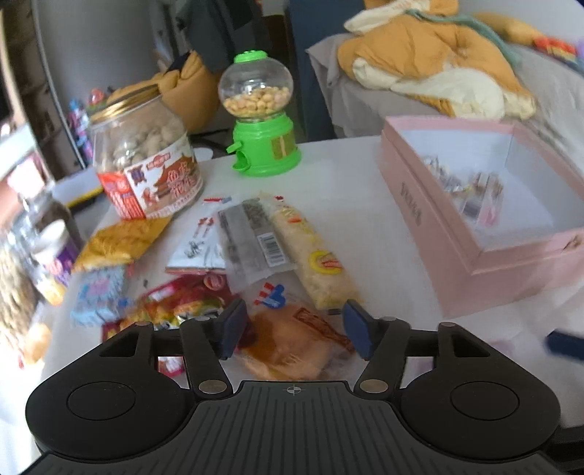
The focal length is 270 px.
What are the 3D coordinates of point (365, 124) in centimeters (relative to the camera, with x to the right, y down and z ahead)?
(25.0, -40.6, 86.9)

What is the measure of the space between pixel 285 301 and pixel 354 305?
41mm

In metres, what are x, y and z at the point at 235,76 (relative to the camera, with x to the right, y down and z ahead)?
(-0.063, -0.178, 0.254)

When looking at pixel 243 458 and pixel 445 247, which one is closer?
pixel 243 458

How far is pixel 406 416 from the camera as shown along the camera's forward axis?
0.05 meters

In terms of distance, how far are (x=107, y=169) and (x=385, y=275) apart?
277 millimetres

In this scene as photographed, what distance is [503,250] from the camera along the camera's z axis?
11.7cm

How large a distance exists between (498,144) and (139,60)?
4282mm

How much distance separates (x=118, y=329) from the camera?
0.18m

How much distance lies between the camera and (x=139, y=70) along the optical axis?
2796mm

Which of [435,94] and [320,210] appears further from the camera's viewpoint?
[435,94]

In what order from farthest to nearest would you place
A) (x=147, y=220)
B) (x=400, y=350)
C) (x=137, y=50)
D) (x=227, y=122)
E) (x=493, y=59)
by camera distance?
(x=137, y=50)
(x=227, y=122)
(x=493, y=59)
(x=147, y=220)
(x=400, y=350)

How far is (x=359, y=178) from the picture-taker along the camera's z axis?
11.43 inches

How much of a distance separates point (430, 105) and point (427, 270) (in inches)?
27.50

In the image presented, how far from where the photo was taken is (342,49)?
91.1 centimetres

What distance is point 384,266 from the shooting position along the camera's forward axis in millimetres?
202

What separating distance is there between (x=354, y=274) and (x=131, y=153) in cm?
23.3

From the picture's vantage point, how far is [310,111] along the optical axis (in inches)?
55.71

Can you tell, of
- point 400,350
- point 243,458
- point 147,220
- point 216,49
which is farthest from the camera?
point 216,49

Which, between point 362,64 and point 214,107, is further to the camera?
point 214,107

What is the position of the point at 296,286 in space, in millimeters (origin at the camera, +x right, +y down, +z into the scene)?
(2, 28, 169)

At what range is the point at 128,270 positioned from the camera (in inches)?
8.38

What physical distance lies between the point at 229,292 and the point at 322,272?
2.53 inches
